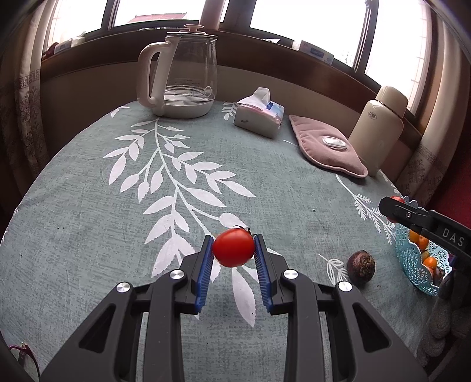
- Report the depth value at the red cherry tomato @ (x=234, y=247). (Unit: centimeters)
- approx. 10cm
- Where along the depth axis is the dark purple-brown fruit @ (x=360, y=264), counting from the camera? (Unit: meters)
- approx. 0.15m
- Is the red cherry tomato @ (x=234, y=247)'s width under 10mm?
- nope
